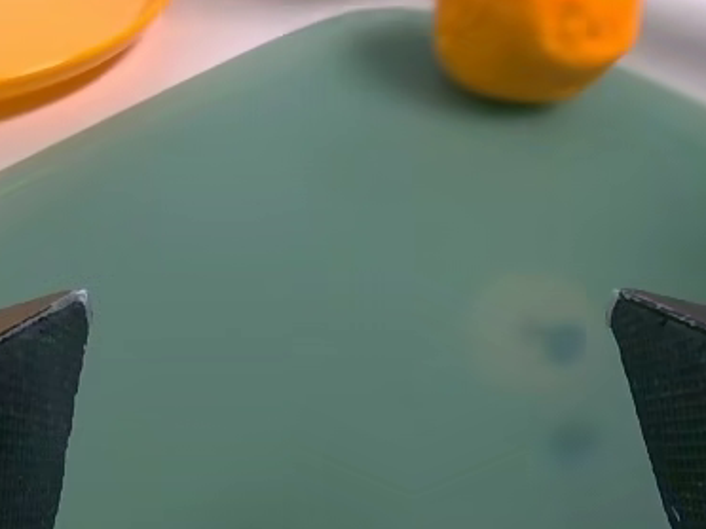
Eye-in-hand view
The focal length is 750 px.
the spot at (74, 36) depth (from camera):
275 millimetres
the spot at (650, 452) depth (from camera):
97 millimetres
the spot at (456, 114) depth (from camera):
276 millimetres
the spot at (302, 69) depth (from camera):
286 millimetres
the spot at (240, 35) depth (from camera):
301 millimetres
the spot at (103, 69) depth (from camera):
269 millimetres
